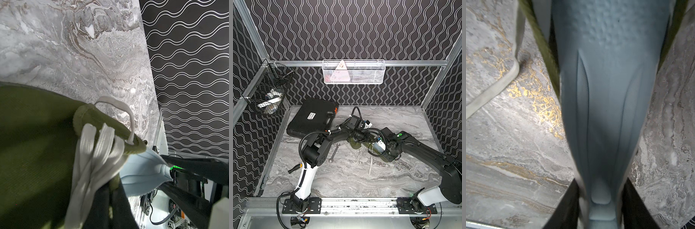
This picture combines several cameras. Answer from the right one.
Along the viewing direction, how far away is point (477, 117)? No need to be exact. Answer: Roughly 0.16 m from the viewpoint.
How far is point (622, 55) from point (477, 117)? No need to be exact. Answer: That's roughly 0.17 m.
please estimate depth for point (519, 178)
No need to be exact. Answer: It's roughly 0.19 m from the lens.
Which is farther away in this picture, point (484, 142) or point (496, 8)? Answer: That's point (484, 142).
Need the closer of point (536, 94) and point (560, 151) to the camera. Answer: Point (536, 94) is nearer the lens.
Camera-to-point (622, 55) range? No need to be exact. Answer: Close to 0.06 m.
